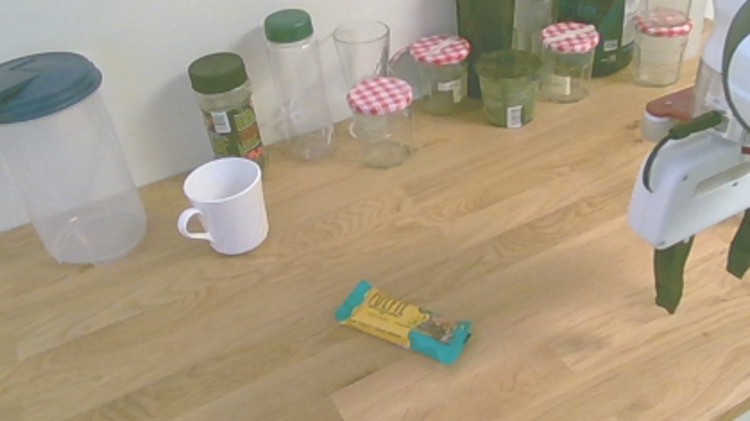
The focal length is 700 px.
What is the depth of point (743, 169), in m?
0.534
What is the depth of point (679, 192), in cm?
49.8
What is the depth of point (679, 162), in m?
0.490
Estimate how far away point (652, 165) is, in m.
0.492
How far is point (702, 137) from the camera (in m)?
0.506
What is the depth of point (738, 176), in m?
0.532
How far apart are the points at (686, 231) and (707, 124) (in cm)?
8.4
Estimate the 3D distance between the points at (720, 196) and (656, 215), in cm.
6.2
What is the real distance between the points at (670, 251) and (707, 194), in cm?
6.5
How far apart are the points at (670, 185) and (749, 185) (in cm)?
9.4
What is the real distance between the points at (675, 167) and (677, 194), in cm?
2.1
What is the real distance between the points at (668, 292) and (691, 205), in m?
0.109
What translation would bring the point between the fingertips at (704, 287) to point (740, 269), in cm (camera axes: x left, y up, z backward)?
-3.6, 1.5, -1.0
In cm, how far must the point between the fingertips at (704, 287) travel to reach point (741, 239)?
5.4
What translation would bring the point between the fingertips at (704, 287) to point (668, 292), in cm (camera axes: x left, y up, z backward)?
4.3, 0.0, 3.3
